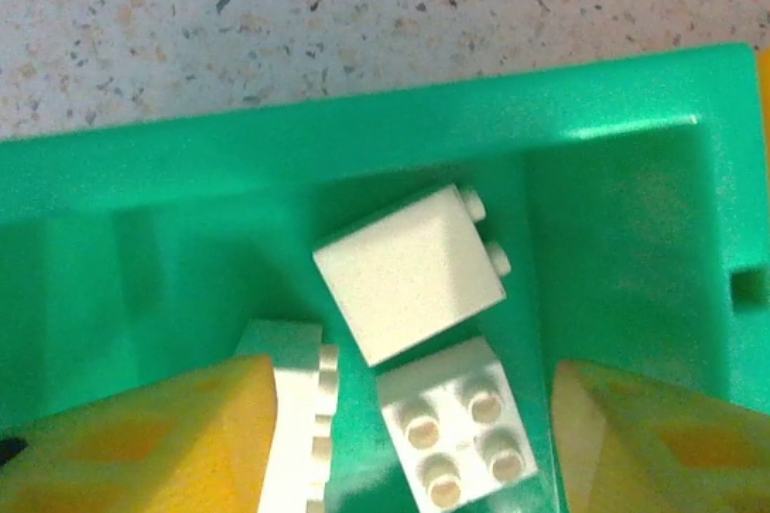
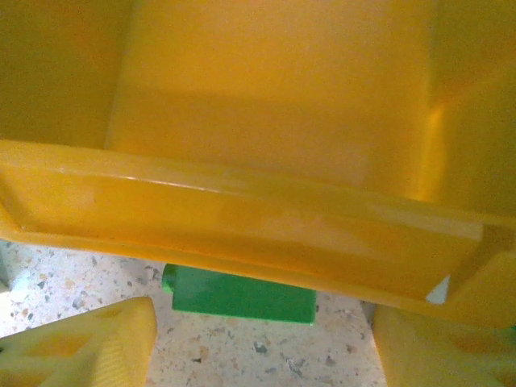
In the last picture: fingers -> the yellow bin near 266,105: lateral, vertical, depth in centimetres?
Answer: 0.1 centimeters to the right, 5.3 centimeters up, 3.8 centimeters forward.
